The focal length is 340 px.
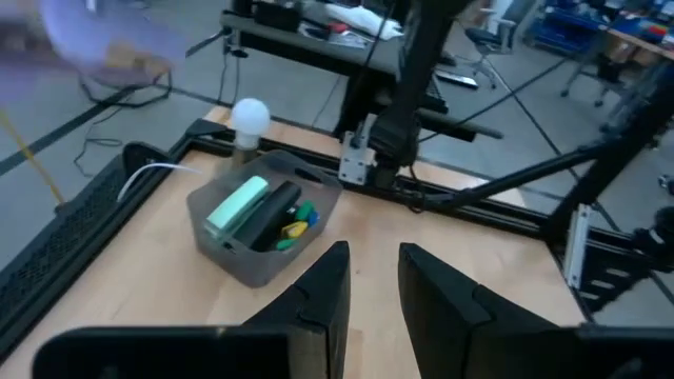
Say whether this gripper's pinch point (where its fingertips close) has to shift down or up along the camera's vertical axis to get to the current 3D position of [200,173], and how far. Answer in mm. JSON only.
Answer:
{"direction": "up", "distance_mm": 54}

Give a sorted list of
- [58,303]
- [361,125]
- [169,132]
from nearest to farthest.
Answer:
[58,303] < [361,125] < [169,132]

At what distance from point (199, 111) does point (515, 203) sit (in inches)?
86.70

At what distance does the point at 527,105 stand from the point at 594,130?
2.851 feet

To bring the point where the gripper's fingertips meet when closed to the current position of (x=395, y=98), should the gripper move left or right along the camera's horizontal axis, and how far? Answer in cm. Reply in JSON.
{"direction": "right", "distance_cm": 8.0}

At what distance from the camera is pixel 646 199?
3074 millimetres

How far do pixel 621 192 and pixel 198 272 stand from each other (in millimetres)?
3797

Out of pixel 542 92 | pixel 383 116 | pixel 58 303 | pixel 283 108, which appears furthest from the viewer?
pixel 542 92

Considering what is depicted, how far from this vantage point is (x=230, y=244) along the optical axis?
411mm

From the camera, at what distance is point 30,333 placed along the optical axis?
342 mm

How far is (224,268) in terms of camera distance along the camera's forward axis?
454mm

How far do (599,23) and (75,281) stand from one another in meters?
6.219

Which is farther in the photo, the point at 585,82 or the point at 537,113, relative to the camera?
the point at 585,82

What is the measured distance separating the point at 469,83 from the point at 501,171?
5.769ft

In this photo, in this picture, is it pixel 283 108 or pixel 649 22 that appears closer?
pixel 283 108

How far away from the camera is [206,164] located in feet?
2.001

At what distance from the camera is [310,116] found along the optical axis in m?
2.566

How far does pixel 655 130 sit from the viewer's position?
0.526m

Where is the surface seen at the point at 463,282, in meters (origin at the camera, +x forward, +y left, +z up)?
(0.076, -0.028, -0.020)

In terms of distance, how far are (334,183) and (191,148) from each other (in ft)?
0.943

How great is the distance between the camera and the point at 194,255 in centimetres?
46.0

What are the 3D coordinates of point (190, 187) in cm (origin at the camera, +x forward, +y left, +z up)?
(55.7, 24.5, 0.9)

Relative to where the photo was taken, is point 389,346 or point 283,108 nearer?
point 389,346

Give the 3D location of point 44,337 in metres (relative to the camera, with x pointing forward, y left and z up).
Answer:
(0.342, 0.298, -0.146)

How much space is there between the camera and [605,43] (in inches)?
184.36

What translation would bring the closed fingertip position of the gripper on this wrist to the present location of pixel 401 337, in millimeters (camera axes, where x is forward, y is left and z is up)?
(333, -71, -169)

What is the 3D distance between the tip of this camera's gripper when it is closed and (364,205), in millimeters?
525
